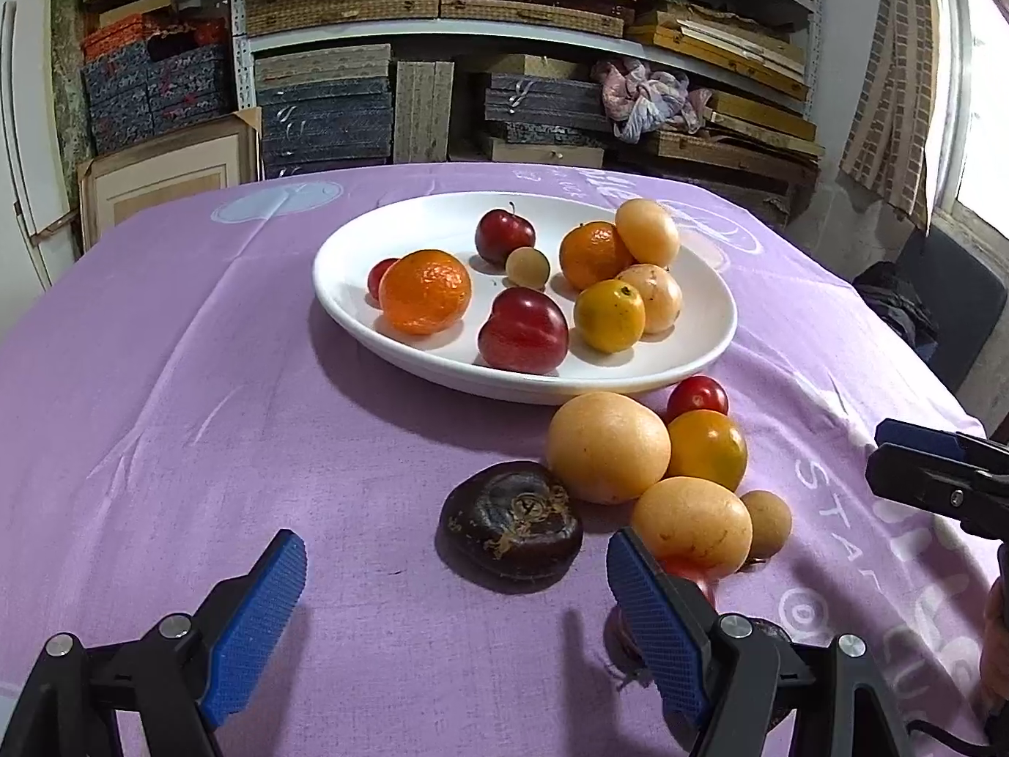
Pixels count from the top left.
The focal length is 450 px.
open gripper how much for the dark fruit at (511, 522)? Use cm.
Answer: 4.3 cm
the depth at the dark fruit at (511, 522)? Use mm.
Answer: 142 mm
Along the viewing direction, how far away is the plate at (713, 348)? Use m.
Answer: 0.193 m
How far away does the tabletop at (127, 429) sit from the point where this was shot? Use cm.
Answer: 19.4 cm
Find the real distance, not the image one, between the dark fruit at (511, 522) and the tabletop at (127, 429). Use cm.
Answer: 20.3 cm
